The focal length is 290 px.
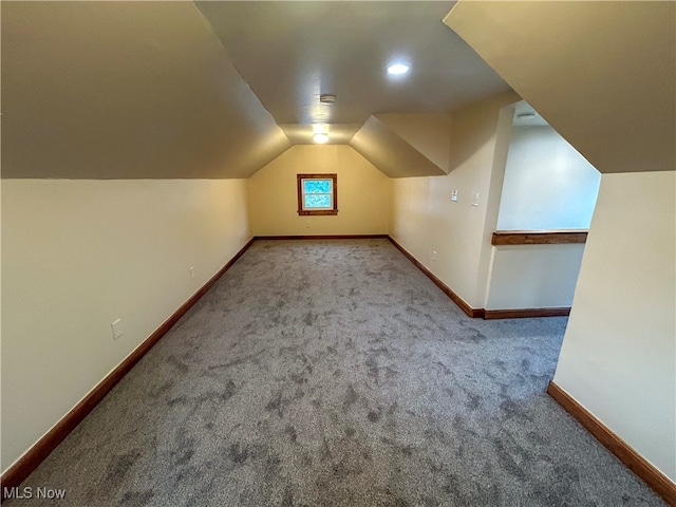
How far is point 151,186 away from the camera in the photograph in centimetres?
235

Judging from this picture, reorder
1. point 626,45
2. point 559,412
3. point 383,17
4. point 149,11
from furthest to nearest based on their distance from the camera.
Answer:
point 559,412, point 383,17, point 149,11, point 626,45

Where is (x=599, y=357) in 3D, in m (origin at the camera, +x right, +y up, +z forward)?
(1.36, -0.54, 1.50)

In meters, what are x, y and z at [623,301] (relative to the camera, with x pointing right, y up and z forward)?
(1.37, -0.23, 1.38)

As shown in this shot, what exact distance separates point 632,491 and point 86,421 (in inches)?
104

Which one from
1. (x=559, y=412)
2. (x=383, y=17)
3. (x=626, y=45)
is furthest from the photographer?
(x=559, y=412)

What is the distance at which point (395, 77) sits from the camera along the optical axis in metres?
1.95

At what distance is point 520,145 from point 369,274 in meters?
2.26

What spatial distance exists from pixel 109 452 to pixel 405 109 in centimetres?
328

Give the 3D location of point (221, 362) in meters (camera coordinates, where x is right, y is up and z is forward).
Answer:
(-0.84, -0.79, 2.08)

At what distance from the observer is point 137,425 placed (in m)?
1.54

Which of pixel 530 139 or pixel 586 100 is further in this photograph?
pixel 530 139

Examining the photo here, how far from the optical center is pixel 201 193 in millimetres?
3395

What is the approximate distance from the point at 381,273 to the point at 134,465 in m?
3.23

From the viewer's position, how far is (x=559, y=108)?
4.26ft

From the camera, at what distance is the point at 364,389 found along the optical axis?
5.96 ft

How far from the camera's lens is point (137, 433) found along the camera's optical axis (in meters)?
1.49

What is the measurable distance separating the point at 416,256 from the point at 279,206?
3.11 m

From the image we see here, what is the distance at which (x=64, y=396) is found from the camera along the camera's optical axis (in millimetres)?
1504

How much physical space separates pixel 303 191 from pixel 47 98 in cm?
505

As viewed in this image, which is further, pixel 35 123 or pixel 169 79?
pixel 169 79

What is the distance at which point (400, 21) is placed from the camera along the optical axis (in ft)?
4.18

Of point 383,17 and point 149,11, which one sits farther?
point 383,17
